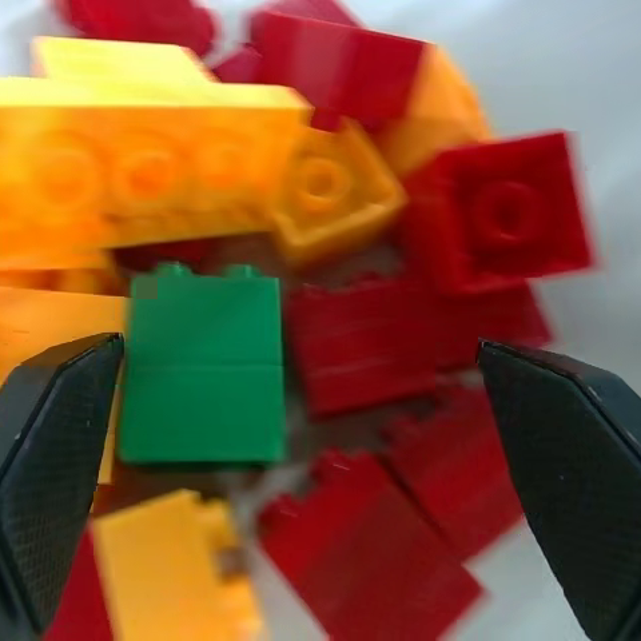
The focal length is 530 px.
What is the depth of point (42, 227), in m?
0.10
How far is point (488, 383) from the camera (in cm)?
9.8
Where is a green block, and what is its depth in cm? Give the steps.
Location: (203, 390)
Endpoints: (201, 277), (201, 461)
Size in the image = 461 - 277 = 184 px
Real size ≈ 3.7 cm
Distance = focal length · real size / size in the image = 530 · 3.7 / 184 = 10.7 cm
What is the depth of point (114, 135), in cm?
9.3
